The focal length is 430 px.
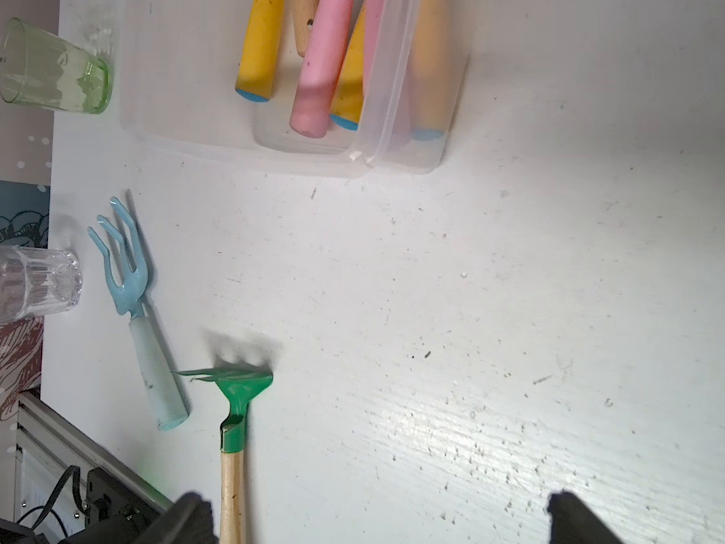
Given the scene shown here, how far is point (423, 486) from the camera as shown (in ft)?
0.88

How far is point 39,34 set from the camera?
40.1 cm

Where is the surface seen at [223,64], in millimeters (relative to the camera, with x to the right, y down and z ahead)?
(-115, -160, 359)

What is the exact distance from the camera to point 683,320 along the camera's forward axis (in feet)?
0.64

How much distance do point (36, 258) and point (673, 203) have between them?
565mm

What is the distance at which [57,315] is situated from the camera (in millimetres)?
533

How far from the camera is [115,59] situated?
1.481 ft

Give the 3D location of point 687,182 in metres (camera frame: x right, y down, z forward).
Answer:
(0.148, -0.038, 0.193)

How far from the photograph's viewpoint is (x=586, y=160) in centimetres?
21.5

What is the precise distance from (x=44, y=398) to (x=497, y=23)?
2.109ft

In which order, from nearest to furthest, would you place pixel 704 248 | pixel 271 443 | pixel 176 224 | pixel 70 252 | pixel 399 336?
pixel 704 248 → pixel 399 336 → pixel 271 443 → pixel 176 224 → pixel 70 252

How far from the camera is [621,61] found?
206 mm

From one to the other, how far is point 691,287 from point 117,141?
0.50 m

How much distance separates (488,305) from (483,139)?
3.45 inches

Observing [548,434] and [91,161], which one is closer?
[548,434]

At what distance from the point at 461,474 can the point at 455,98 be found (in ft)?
0.68

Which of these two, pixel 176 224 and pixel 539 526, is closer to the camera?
pixel 539 526

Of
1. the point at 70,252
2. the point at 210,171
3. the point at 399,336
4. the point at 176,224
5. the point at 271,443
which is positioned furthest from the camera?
the point at 70,252

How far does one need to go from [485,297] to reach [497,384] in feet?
0.15

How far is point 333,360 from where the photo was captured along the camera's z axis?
305 mm

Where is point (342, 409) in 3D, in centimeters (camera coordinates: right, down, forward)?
(-1.4, 8.9, 30.1)

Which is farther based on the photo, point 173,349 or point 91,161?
point 91,161

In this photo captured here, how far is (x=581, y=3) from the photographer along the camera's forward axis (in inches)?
8.45
